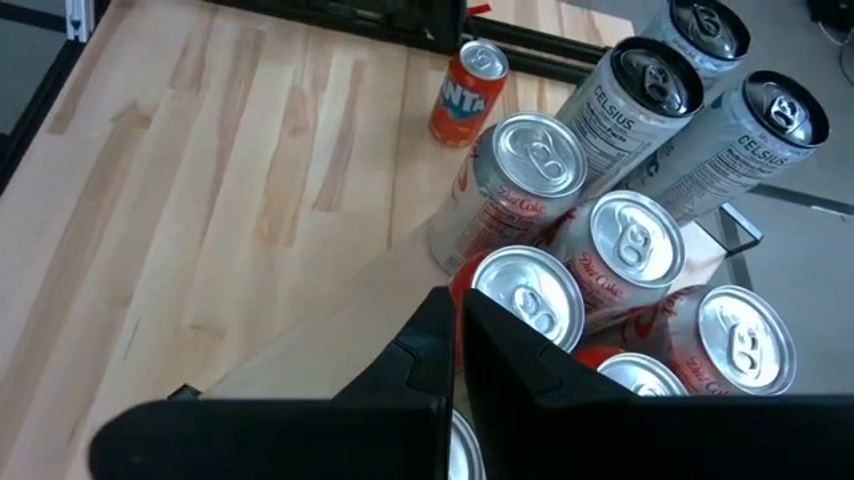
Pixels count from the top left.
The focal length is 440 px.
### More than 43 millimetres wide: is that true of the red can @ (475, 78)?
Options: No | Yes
Yes

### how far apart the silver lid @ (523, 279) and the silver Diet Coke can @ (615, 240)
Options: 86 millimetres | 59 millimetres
59 millimetres

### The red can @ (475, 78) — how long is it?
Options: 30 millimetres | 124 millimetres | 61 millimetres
124 millimetres

